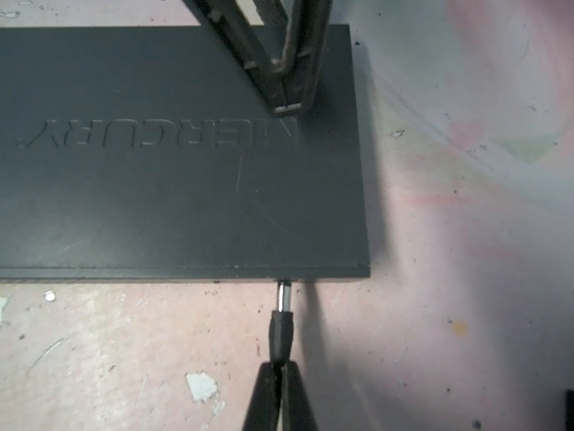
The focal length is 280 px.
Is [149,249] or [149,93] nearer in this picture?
[149,249]

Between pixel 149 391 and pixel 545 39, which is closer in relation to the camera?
pixel 149 391

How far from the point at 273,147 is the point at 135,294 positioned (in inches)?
3.28

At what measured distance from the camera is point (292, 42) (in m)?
0.076

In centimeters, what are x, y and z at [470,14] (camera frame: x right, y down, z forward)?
(10.3, -10.6, 16.3)

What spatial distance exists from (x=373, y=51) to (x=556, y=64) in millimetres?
97

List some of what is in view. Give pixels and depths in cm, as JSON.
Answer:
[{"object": "flat black box marked MERCURY", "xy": [144, 155], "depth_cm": 11.6}, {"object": "plug", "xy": [280, 334], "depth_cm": 9.9}]

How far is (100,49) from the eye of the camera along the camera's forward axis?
0.129 m

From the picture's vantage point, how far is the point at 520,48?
158mm

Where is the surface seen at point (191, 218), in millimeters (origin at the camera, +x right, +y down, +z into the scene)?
(-37, 1, 108)

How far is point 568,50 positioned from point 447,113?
0.261ft

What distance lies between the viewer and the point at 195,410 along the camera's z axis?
0.109 meters

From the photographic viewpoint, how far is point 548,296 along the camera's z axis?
4.96 inches

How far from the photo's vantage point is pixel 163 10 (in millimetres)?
157

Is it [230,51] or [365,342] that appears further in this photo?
[365,342]

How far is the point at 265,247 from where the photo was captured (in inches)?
4.11

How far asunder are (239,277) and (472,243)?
10.4 centimetres

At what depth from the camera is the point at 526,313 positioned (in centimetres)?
12.4
